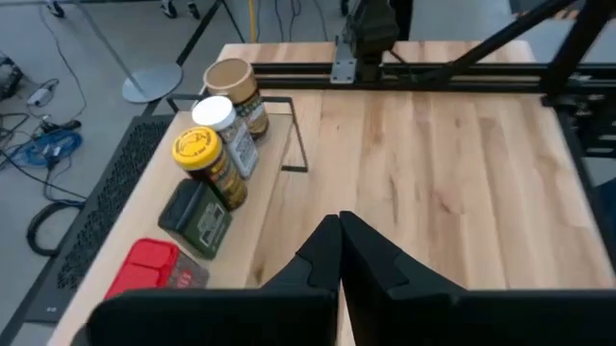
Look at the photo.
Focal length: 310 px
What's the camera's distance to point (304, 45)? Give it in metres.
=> 0.821 metres
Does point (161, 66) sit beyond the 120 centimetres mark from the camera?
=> yes
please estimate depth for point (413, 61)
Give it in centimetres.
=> 72.8 centimetres
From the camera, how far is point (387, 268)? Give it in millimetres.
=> 68 millimetres
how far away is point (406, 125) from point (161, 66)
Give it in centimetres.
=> 196.5 centimetres
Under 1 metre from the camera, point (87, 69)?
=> no
